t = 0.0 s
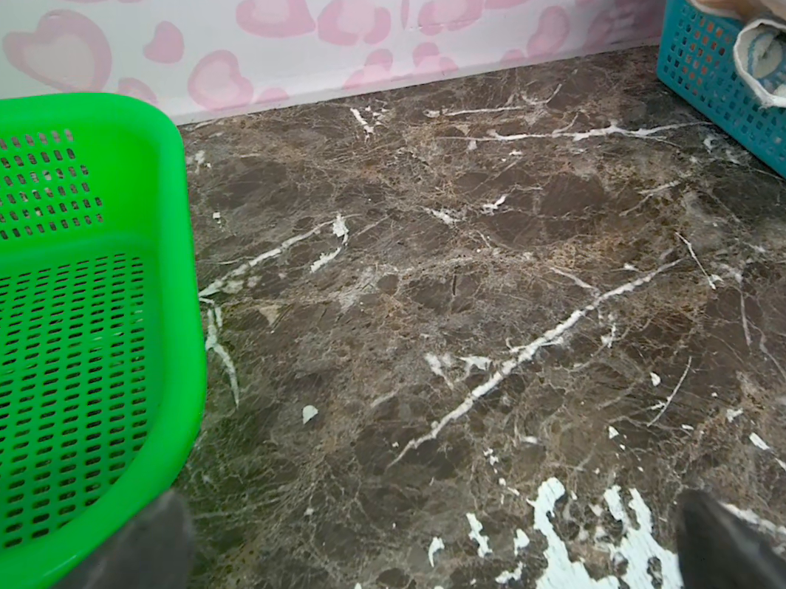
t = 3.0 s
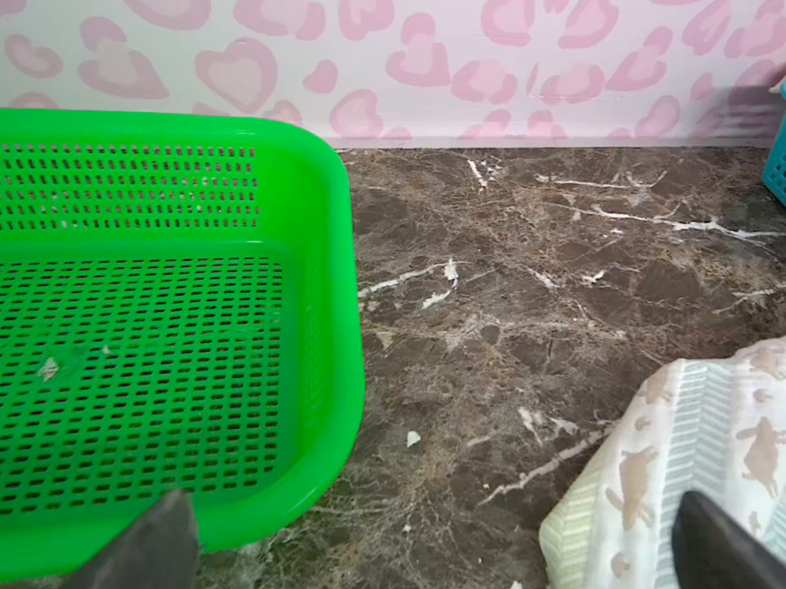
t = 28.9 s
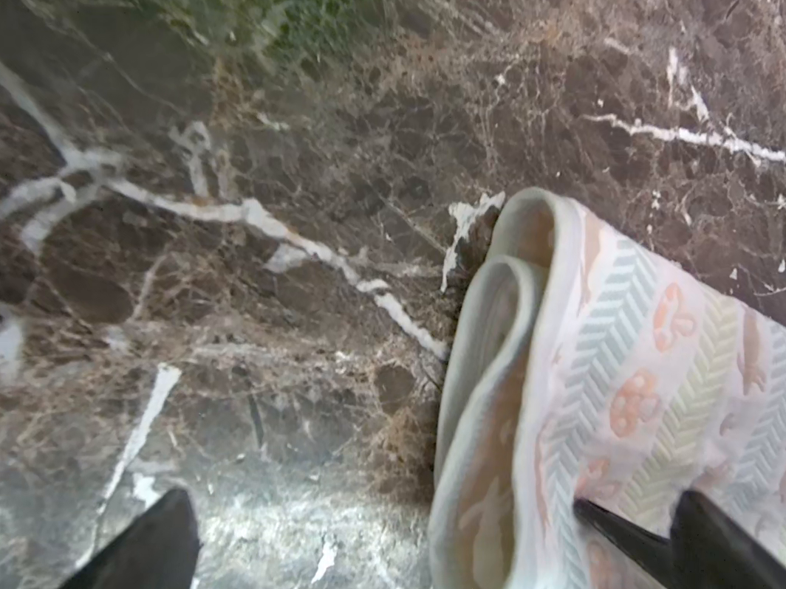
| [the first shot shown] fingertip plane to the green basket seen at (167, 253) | 6.2 inches. |
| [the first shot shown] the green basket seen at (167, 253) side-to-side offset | 5.0 inches to the left. |
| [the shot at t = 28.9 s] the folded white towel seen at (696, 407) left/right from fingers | 5.0 inches to the right. |
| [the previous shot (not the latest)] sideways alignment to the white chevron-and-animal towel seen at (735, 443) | 7.2 inches to the right. |
